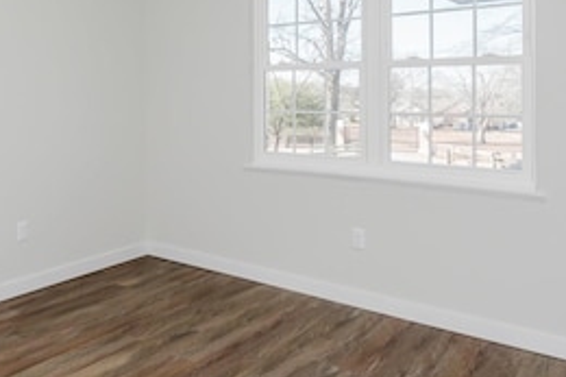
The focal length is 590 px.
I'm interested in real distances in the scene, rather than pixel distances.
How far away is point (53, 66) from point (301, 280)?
89.8 inches

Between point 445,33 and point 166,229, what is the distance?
252 centimetres

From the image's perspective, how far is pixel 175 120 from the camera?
4.69 meters

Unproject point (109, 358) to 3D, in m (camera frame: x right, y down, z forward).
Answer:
(-0.91, 0.87, 3.05)

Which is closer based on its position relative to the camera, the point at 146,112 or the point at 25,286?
the point at 25,286

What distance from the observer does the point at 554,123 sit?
3.46 m

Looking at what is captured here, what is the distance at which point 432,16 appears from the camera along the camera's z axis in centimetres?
381

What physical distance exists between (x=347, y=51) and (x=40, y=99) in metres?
2.13

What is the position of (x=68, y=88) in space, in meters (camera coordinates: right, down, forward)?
(-1.57, -0.73, 4.05)

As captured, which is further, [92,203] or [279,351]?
[92,203]

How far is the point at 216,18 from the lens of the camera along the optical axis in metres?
4.40

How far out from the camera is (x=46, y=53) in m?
3.83

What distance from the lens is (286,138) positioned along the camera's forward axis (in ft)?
14.5

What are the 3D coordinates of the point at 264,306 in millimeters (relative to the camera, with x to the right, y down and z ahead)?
(-161, 735, 3971)

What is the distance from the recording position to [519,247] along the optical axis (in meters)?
3.62

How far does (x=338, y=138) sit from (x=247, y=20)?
1.08 m

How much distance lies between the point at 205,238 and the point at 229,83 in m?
1.21

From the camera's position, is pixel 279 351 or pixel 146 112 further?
pixel 146 112

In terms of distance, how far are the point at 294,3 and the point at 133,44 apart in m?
1.34

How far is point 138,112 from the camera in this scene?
15.6ft

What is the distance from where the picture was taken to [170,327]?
11.5 ft
